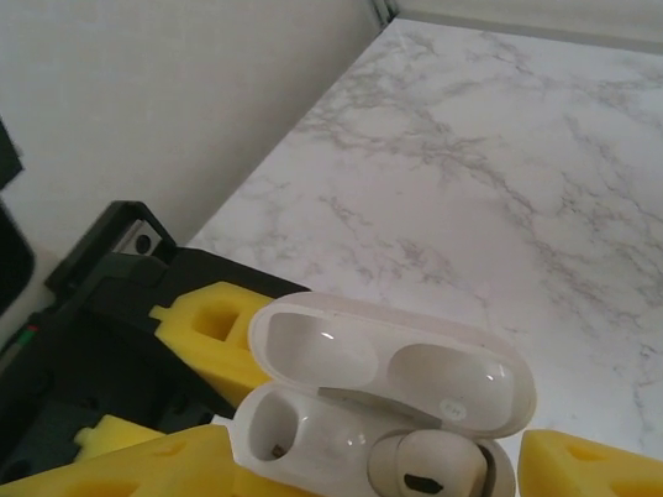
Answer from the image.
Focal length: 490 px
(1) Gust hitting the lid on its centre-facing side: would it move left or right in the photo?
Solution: right
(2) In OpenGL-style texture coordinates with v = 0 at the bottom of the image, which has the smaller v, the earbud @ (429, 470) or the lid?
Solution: the earbud
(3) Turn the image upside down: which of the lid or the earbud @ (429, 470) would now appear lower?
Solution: the lid
